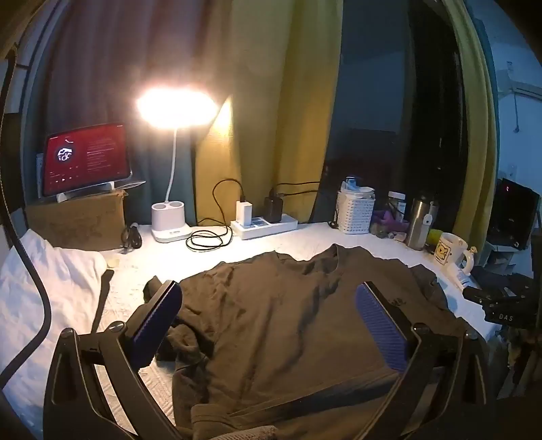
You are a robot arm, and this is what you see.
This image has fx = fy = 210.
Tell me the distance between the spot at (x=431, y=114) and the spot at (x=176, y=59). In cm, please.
123.1 cm
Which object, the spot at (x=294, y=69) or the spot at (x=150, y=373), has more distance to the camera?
The spot at (x=294, y=69)
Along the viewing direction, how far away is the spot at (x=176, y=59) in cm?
34.0 cm
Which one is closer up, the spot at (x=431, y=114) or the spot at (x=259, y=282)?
The spot at (x=259, y=282)
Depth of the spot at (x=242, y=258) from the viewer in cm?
45.7 cm
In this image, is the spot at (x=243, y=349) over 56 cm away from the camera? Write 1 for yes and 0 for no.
0
